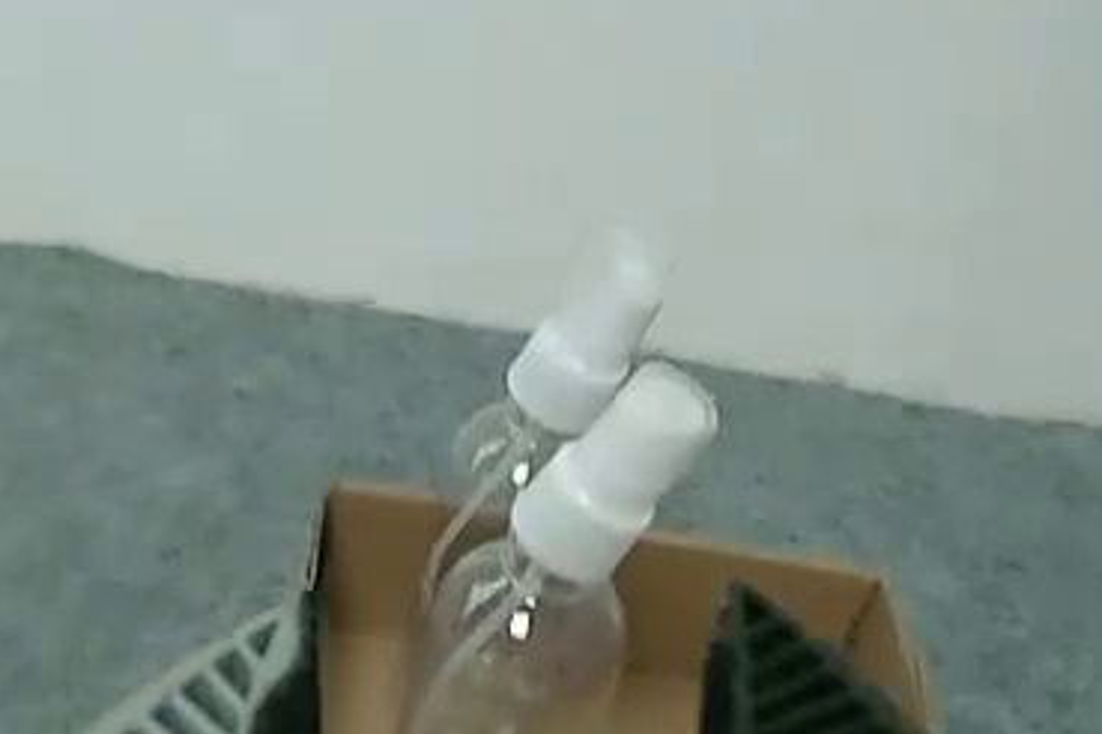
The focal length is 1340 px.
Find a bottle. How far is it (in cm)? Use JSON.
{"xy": [521, 625], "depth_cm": 26.4}
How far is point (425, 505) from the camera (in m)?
0.35
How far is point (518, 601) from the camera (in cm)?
26.3
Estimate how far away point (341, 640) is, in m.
0.36
